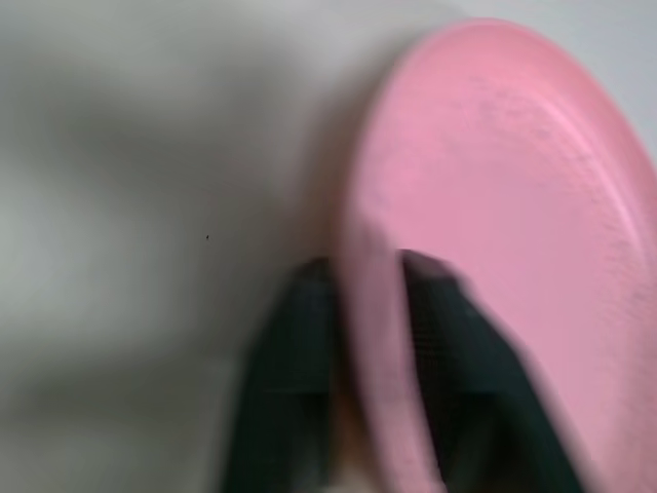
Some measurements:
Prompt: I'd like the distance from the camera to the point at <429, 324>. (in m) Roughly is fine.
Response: 0.07 m.

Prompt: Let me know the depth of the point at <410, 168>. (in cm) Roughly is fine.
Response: 12 cm.

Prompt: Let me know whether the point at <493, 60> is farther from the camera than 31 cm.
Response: No.

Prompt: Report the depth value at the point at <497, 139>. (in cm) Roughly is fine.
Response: 16 cm.

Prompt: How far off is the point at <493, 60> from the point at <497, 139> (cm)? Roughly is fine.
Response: 3 cm.

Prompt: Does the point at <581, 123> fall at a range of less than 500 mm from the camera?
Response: Yes.

